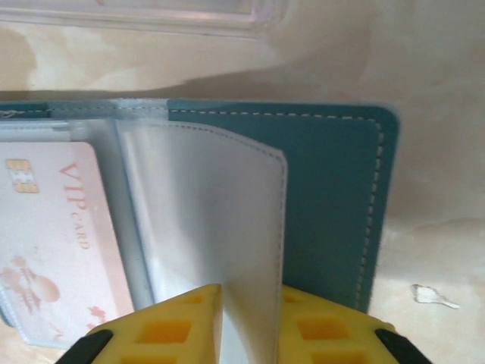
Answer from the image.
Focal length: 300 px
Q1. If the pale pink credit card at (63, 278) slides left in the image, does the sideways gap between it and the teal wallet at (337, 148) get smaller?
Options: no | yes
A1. no

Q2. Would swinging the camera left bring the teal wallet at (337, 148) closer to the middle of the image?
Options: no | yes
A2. no

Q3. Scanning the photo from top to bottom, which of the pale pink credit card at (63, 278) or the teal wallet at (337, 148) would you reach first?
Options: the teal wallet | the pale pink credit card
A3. the teal wallet

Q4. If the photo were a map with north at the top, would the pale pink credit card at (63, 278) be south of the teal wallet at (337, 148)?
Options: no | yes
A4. yes

